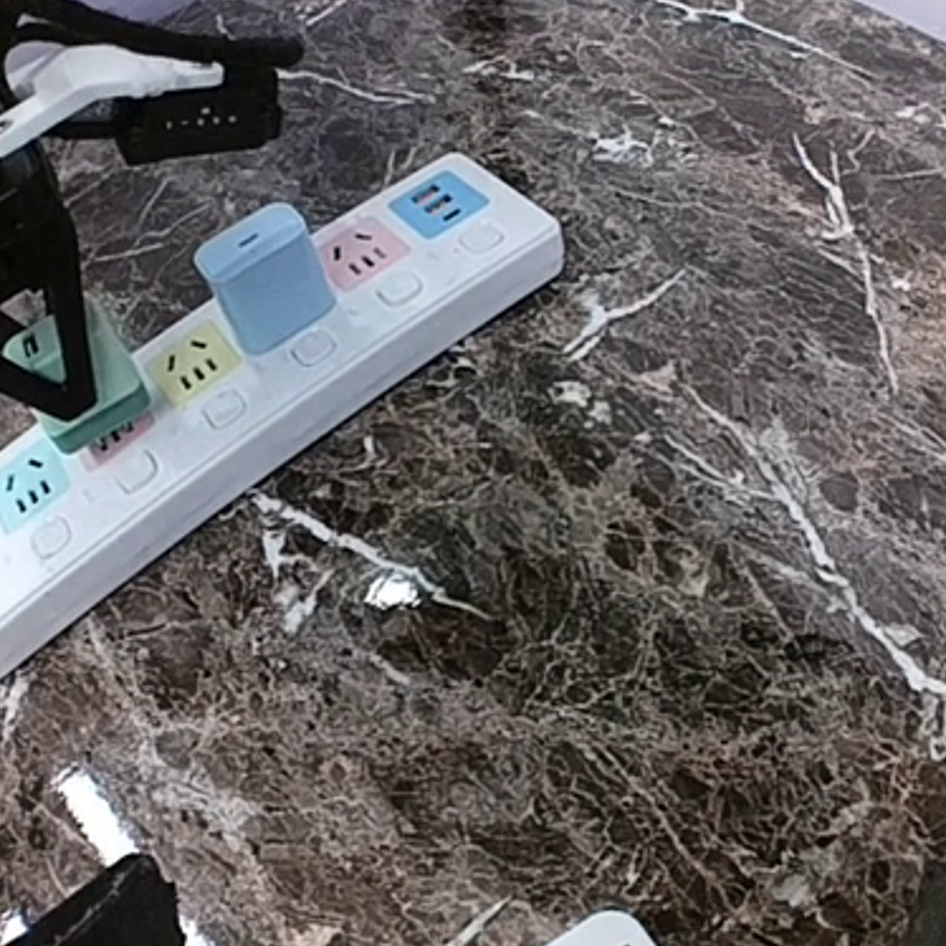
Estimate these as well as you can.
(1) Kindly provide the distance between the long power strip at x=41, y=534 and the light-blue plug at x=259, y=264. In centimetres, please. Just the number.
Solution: 13.2
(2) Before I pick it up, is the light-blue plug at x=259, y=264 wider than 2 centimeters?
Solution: yes
